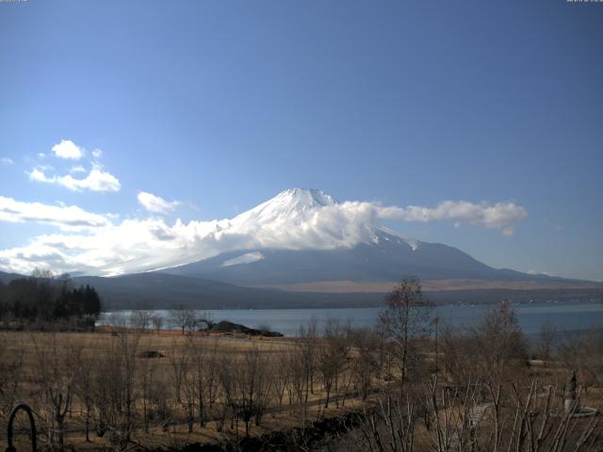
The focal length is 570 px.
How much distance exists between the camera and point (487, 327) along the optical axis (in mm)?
32312

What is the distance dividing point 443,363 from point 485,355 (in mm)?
8863

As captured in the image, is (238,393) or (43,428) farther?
(238,393)

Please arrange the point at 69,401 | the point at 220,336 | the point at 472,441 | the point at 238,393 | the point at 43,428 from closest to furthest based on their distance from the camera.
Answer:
the point at 472,441 → the point at 43,428 → the point at 69,401 → the point at 238,393 → the point at 220,336

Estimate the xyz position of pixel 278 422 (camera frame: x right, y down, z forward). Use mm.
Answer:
(-1037, 8821, 25656)

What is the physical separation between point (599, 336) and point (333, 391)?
23890mm

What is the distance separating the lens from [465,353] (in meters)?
29.5

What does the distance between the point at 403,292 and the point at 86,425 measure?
65.9 ft

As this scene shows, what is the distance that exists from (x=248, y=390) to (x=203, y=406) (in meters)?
2.10

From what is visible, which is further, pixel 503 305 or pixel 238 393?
pixel 503 305

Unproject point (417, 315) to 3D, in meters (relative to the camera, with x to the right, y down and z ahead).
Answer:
(7.05, 5.45, 34.59)

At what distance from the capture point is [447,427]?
7.03m

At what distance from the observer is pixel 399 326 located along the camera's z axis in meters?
34.6

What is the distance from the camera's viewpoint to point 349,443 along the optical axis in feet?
60.4

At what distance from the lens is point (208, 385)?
25531 mm

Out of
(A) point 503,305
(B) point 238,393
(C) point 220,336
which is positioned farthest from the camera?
(C) point 220,336

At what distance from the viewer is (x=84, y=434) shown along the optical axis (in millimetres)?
21766

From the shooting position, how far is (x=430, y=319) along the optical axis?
3934 centimetres

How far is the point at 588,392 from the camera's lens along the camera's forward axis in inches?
856

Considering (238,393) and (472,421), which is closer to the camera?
(472,421)

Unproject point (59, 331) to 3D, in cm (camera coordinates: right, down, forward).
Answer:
(-2059, 903, 4869)

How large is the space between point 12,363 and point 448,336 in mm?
22836

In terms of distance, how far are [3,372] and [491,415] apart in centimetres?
1751
